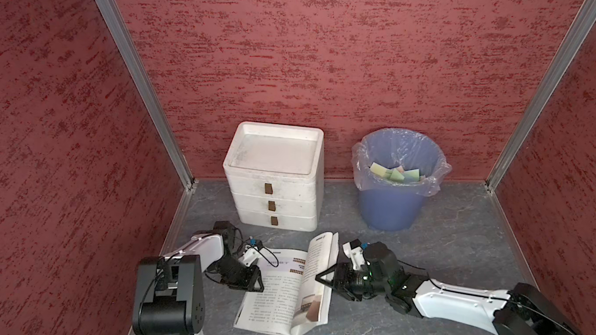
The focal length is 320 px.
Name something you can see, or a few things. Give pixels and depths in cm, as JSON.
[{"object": "clear bin liner bag", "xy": [385, 148], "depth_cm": 100.6}]
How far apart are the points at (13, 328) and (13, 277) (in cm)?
9.1
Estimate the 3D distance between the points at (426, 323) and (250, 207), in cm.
62.5
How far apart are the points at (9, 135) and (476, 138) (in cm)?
122.3
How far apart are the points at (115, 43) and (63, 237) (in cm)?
52.5
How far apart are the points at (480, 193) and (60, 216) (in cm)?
126.4
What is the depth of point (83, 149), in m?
0.738
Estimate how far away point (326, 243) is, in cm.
88.8
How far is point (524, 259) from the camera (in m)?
1.075
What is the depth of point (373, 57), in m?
0.893
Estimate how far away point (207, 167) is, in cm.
122.6
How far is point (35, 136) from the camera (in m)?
0.613
